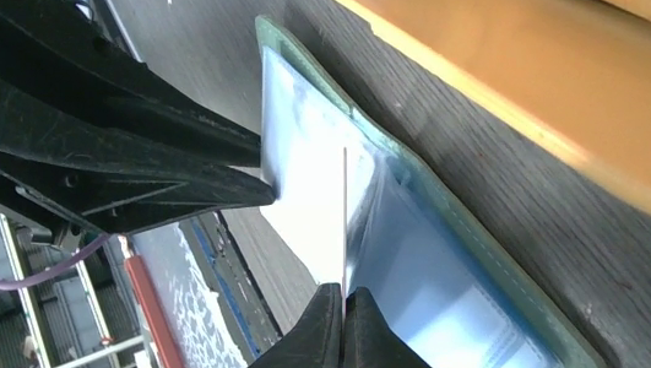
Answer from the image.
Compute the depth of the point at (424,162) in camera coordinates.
0.148 m
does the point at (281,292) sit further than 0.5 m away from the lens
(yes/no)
no
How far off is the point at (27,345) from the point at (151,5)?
4.098 m
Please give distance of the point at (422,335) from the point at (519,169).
0.071 m
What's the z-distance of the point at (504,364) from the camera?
0.138 m
